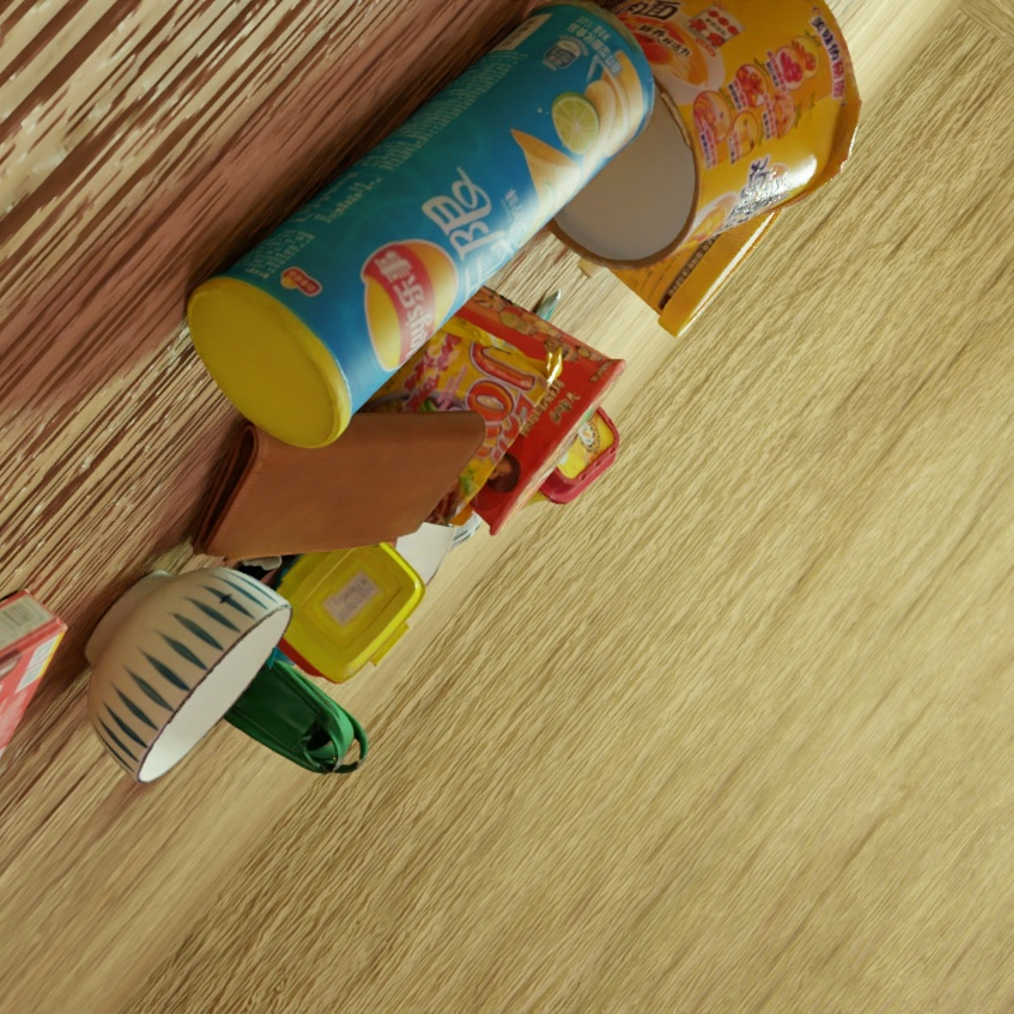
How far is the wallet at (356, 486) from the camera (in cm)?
66.1
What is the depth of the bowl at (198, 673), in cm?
65.5
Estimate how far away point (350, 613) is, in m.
0.79
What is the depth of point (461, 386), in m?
0.69
